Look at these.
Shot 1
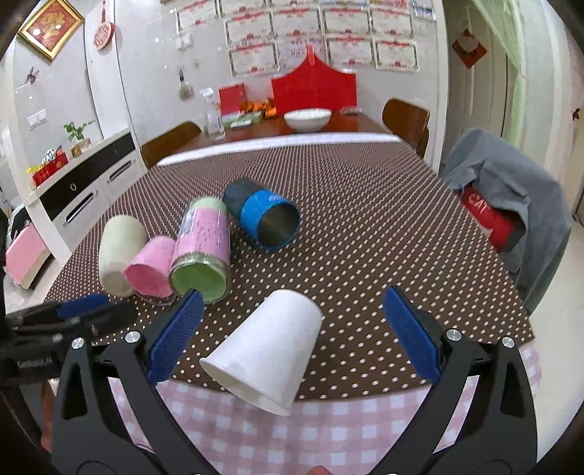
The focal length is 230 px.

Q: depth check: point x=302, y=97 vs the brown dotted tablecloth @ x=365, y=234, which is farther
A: point x=302, y=97
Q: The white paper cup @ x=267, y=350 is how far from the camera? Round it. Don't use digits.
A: five inches
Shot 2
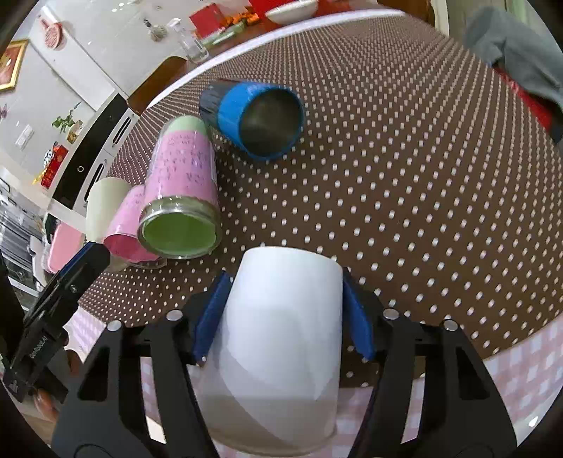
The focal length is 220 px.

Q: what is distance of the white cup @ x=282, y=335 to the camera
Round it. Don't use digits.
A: three inches
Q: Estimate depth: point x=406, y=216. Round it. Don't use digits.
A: five inches
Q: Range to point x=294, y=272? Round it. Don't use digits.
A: four inches
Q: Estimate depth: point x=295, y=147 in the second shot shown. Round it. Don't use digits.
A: eight inches
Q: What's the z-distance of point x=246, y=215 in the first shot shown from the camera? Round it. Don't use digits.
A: eleven inches
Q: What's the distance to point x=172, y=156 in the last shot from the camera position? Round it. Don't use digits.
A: six inches
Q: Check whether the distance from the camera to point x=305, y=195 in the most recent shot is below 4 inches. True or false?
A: false
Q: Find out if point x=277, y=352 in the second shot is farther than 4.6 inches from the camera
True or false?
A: false
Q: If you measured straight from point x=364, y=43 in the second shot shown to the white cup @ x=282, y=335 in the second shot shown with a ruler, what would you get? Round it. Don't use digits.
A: sixteen inches
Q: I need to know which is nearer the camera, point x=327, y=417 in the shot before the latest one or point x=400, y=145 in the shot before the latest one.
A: point x=327, y=417 in the shot before the latest one
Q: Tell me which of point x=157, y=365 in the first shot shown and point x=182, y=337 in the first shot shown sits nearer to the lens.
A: point x=157, y=365 in the first shot shown
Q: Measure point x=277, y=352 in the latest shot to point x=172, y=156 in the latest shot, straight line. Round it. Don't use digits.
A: six inches
